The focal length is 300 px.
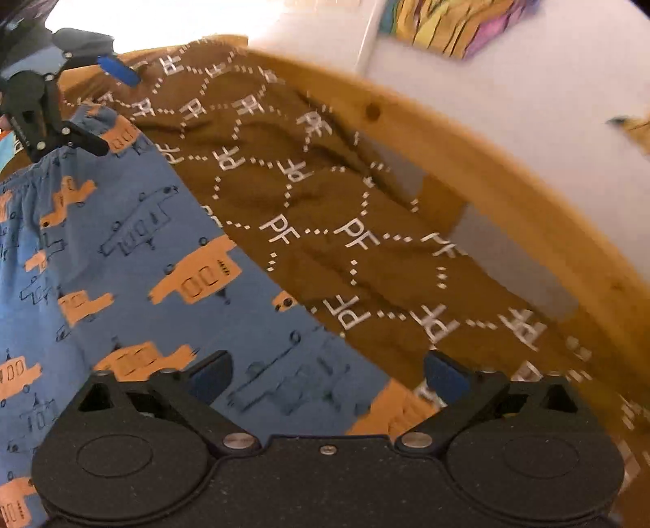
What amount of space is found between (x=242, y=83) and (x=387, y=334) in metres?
0.33

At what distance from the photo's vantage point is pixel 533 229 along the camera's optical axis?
0.21 metres

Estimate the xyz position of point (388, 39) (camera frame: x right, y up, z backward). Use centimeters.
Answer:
(7.4, 30.4, -28.6)

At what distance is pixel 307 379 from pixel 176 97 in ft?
1.19

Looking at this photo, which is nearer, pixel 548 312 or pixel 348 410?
pixel 348 410

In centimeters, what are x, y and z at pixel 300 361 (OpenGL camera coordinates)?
(-2.2, -5.8, -21.1)

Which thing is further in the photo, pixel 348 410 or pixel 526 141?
pixel 526 141

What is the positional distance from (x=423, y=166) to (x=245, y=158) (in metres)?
0.18

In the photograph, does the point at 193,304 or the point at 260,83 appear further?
the point at 260,83

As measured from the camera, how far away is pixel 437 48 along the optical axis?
0.824ft

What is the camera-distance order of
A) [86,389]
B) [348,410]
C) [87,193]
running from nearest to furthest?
[86,389], [348,410], [87,193]

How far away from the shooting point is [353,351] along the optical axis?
0.22 meters

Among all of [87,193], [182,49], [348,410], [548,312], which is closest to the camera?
[348,410]

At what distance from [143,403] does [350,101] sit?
1.113 feet

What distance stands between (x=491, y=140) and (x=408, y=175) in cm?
10.1

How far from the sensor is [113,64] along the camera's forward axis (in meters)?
0.25

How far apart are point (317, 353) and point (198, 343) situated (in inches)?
3.57

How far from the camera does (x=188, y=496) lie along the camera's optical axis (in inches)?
1.46

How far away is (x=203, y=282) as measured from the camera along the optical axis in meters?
0.23

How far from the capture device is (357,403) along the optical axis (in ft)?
0.64

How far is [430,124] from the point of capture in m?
0.25

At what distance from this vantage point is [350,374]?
0.683 feet

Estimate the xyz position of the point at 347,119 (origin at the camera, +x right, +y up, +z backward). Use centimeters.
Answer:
(2.0, 18.2, -30.9)
